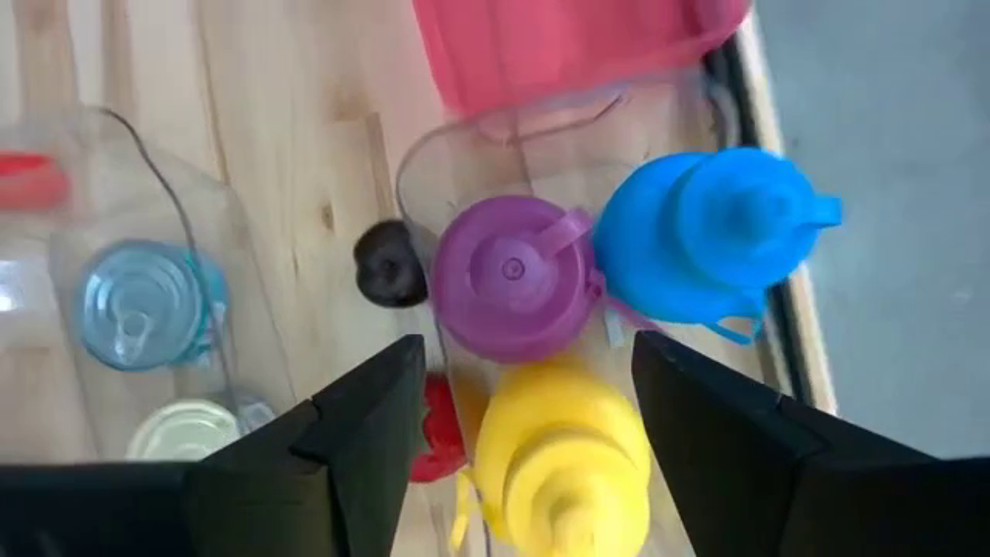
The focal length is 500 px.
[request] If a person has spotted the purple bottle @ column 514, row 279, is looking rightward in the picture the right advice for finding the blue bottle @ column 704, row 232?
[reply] Yes
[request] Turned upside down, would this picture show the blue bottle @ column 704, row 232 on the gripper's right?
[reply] No
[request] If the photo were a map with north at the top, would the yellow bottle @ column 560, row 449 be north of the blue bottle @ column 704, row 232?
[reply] No
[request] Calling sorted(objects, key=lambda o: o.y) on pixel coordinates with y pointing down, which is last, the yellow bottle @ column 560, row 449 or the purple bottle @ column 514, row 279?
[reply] The yellow bottle
